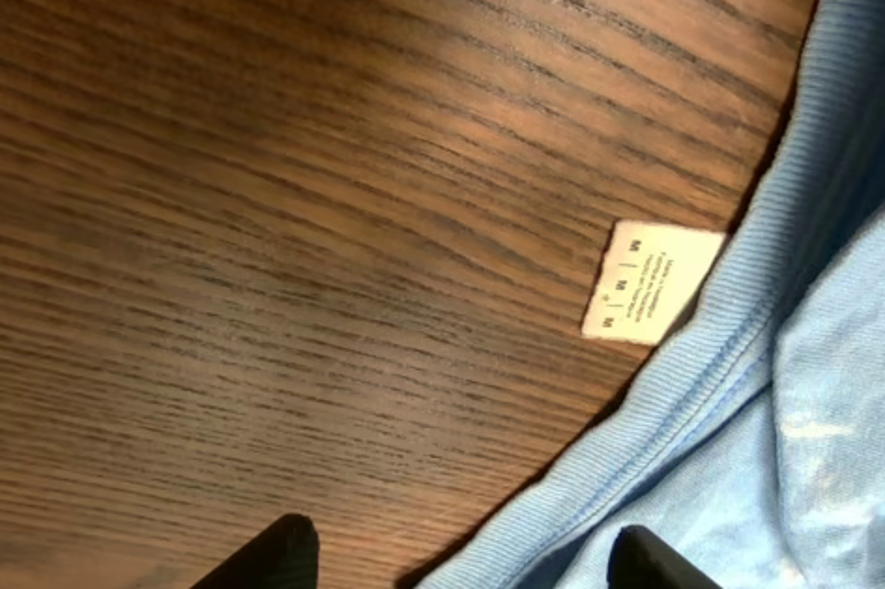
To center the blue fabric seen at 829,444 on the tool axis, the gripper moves 0.09 m right and 0.02 m down.
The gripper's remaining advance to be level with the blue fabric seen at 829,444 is 0.05 m.
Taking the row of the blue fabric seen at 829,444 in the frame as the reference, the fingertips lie below it.
